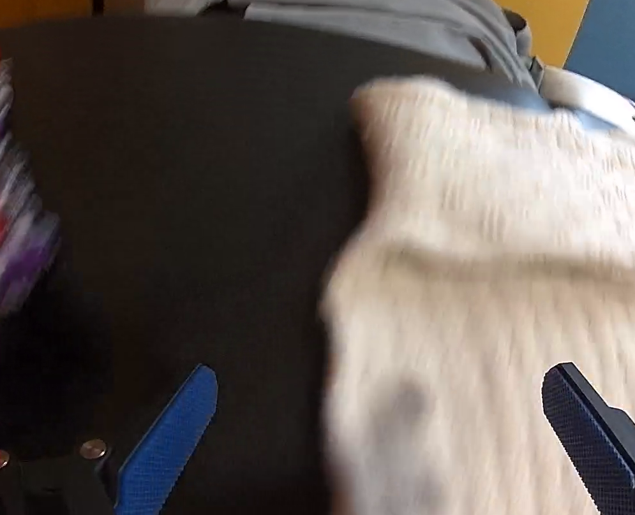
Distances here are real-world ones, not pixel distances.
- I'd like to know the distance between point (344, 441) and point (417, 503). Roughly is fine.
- 4 centimetres.
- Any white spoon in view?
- No.
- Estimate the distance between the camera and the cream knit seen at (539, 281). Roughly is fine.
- 19 centimetres.
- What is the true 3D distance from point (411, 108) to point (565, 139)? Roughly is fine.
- 15 centimetres.
